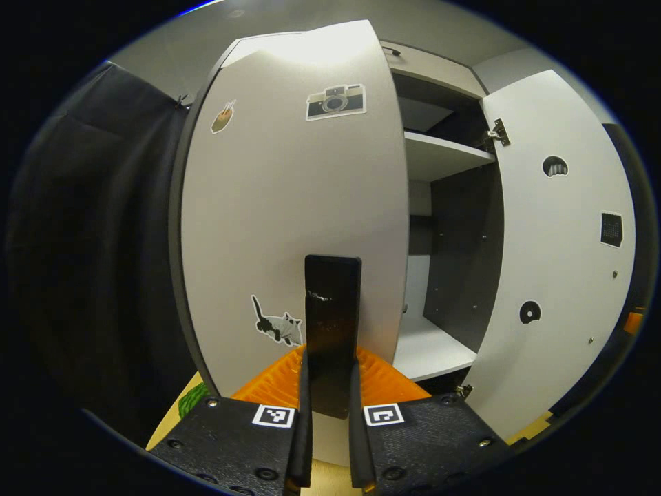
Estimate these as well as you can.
Query: How far back from the lens is the shelf at x=441, y=155? Answer in millimeters. Leave out the unit.
Result: 260
Query: How far back from the lens is the dark handle at x=332, y=323? Answer in millimeters. Leave out the unit.
Result: 119
Query: How far back from the lens is the cat at x=277, y=323? Answer in millimeters. Leave out the unit.
Result: 157
Query: How far back from the lens is point x=315, y=381? Answer in millimeters. Leave out the unit.
Result: 124
Query: How far back from the lens is point x=299, y=375? Answer in millimeters. Leave out the unit.
Result: 105
Query: How far back from the lens is point x=216, y=120? Answer in millimeters. Leave out the unit.
Result: 151
